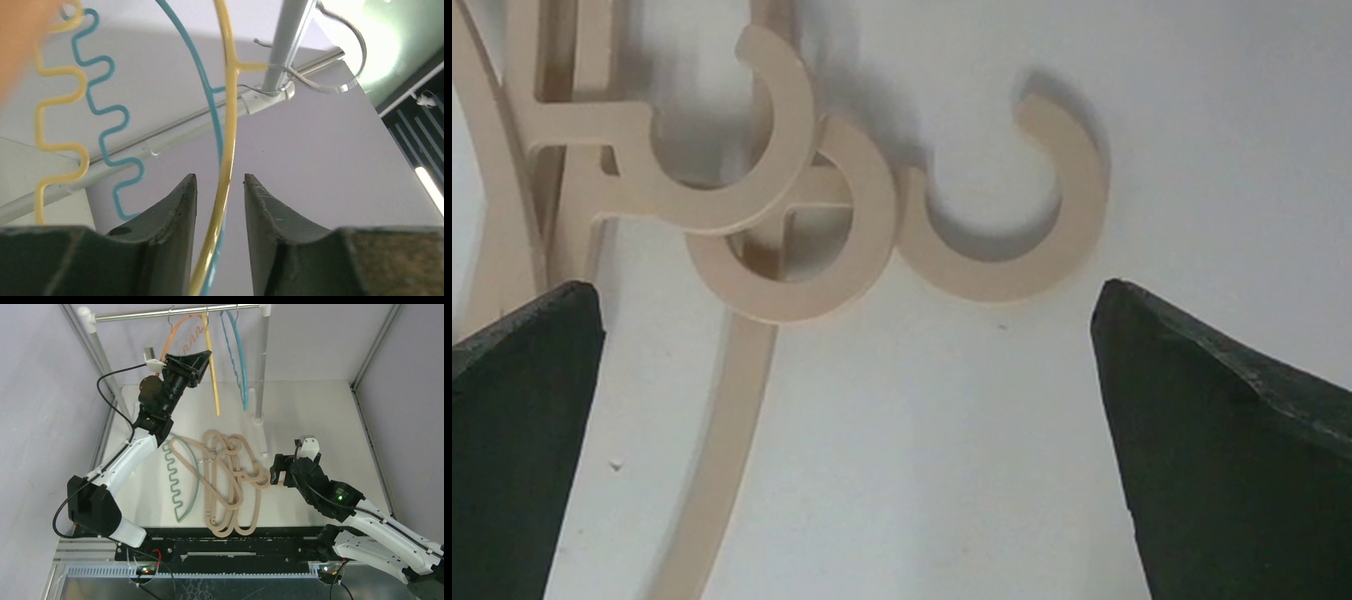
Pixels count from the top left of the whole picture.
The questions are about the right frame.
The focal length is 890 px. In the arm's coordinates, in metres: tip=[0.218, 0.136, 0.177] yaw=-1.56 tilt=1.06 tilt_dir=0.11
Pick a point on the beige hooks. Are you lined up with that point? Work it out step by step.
Beige hooks: pixel (999, 279)
Spot straight below the gripper: (937, 324)
Gap right in the image: about 0.022 m
Gap up in the image: about 0.015 m
Image right, in the arm's axes = (cos(yaw), sin(yaw)) = (cos(-1.56), sin(-1.56)) = (0.011, -1.000)
Image up, in the arm's axes = (-sin(yaw), cos(yaw)) = (1.000, 0.011)
Move = gap right * image right + gap up * image up = 0.022 * (0.011, -1.000) + 0.015 * (1.000, 0.011) = (0.015, -0.022) m
New position = tip + move = (0.218, 0.136) + (0.015, -0.022) = (0.233, 0.114) m
Distance to move = sqrt(0.015^2 + (-0.022)^2) = 0.027 m
Lined up (within 0.02 m)? 0.027 >= 0.02, so no
